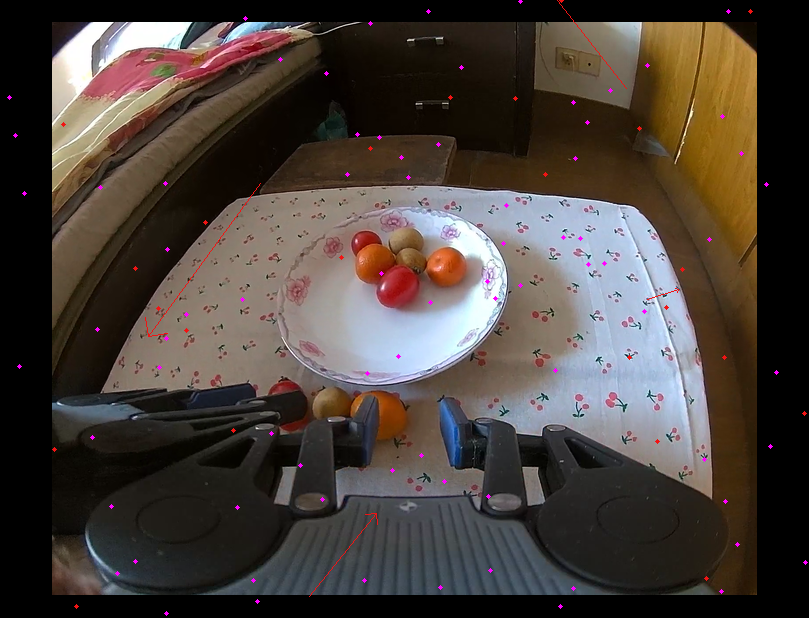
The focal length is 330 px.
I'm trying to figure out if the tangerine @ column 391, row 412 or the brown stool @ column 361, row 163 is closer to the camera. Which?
the tangerine

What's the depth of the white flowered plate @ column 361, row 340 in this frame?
0.26 m

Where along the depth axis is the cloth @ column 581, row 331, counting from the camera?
0.24 m

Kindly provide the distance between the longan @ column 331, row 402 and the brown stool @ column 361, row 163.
0.36 m

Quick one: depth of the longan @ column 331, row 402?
0.21 m

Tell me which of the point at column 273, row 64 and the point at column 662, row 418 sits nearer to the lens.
the point at column 662, row 418

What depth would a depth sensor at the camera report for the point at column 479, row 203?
0.34 m

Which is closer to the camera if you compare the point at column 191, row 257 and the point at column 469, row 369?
the point at column 469, row 369

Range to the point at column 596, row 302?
0.25 m

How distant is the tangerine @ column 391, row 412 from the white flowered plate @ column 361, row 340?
0.08 m

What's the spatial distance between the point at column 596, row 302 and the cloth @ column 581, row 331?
0.04 m

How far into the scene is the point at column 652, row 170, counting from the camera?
0.79 m

